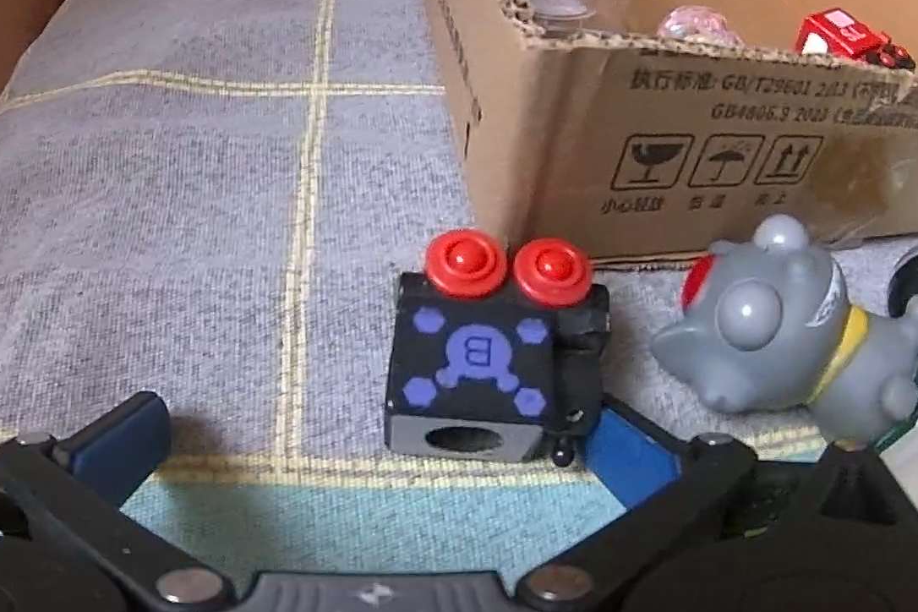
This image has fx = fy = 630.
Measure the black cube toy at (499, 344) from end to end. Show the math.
Physical size ≈ 4.8 cm
Opposite edges: (487, 459), (508, 260)
Size in the image = sqrt((508 - 487)^2 + (459 - 260)^2) = 200 px
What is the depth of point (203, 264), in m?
0.180
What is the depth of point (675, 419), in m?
0.150
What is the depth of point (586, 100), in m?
0.132
